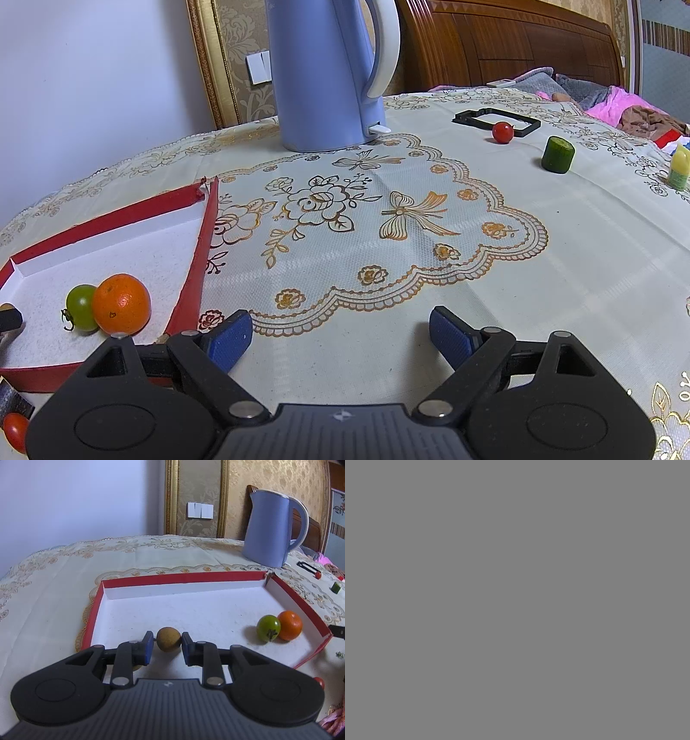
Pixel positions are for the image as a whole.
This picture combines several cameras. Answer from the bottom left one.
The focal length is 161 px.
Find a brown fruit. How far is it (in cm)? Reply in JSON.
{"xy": [168, 639], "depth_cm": 14.3}
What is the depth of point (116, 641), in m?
0.178
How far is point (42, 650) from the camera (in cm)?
15.1
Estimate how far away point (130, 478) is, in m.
0.671
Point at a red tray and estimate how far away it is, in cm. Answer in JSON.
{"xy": [183, 577], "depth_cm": 25.3}
